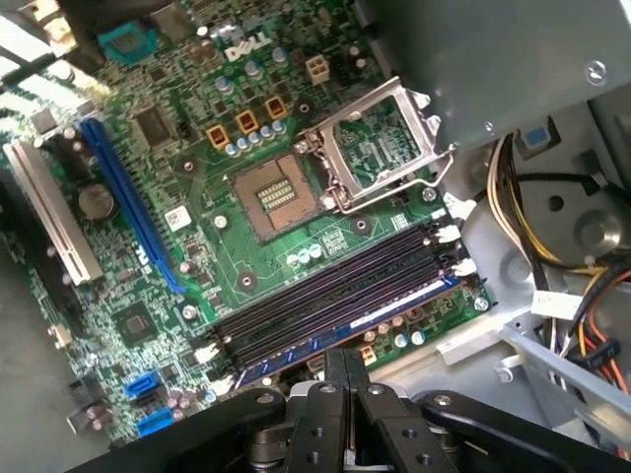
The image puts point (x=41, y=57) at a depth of 22 centimeters.
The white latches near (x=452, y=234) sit 21 centimeters from the camera.
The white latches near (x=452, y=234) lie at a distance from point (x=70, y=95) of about 23 centimeters.
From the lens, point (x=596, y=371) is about 22 centimeters away.
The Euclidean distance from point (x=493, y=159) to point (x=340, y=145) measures 9 centimeters.
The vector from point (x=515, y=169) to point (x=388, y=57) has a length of 10 centimeters.
